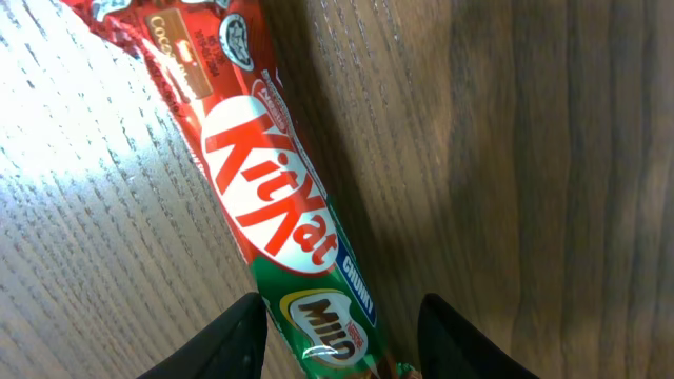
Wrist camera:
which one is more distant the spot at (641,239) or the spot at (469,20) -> spot at (641,239)
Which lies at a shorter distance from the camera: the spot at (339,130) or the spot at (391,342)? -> spot at (339,130)
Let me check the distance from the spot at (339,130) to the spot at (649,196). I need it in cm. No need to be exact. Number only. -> 10
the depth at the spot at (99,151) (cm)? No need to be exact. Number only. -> 9
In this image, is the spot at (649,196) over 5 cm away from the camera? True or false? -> true
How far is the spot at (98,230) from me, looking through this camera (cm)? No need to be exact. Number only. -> 9
